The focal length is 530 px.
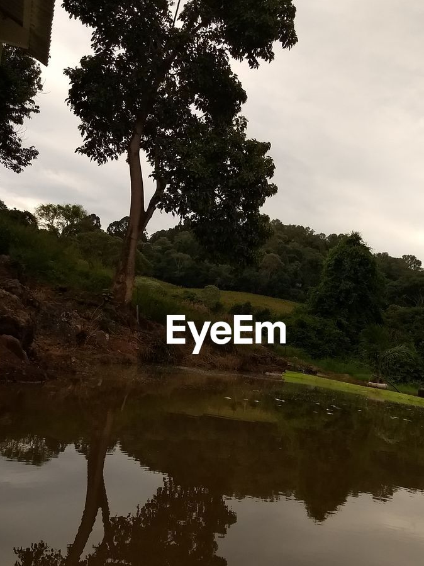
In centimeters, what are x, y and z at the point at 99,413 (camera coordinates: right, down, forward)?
(-142, 166, 671)

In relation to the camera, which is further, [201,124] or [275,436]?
[201,124]

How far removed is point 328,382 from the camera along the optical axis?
17574 millimetres

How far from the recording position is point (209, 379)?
526 inches

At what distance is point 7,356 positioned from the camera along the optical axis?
8.67 meters

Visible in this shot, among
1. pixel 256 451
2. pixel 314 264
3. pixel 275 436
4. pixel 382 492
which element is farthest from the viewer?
pixel 314 264

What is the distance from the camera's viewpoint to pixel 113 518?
10.8ft

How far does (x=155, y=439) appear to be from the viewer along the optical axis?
5714mm

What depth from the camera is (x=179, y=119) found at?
17.4 meters

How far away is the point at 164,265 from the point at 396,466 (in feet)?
134

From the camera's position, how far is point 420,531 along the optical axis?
3.88 meters

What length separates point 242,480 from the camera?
15.2ft

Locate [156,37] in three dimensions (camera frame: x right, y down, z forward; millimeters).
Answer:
(-1616, -7146, 16431)

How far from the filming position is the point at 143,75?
637 inches

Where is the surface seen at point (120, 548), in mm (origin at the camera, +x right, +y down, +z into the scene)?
(-503, 1454, 2837)

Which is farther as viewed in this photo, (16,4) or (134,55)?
(134,55)

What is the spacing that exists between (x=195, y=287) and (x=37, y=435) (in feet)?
133

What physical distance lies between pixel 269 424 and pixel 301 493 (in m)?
3.40

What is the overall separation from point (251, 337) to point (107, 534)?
20.2 metres

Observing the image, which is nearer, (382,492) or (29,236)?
(382,492)

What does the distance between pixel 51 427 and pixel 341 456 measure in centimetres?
338

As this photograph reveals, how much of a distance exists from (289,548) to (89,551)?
48.3 inches

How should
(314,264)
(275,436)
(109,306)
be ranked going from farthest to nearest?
(314,264), (109,306), (275,436)
